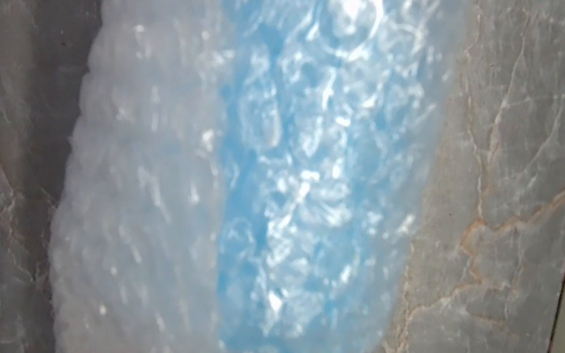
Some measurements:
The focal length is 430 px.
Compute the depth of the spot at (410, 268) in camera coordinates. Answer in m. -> roughly 0.176 m
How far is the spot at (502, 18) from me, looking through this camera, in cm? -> roughly 16.9 cm
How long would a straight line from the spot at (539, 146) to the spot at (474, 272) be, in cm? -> roughly 5.3 cm
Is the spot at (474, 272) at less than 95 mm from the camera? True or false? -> false
